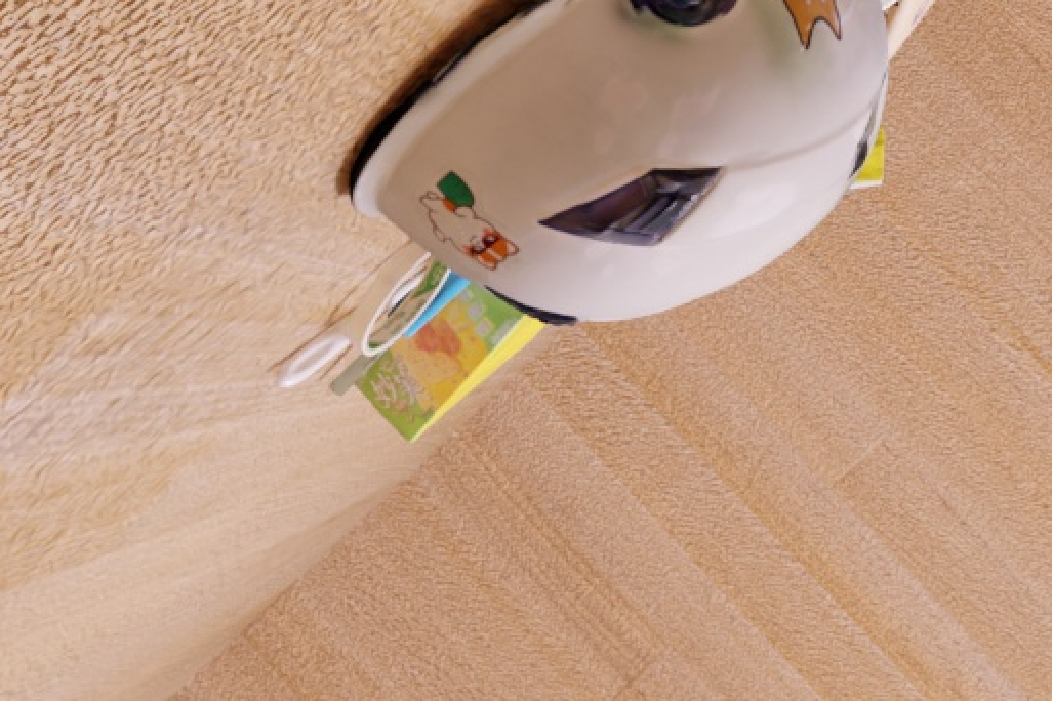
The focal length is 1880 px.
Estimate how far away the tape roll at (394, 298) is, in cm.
113.4
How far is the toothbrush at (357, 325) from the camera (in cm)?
116.5
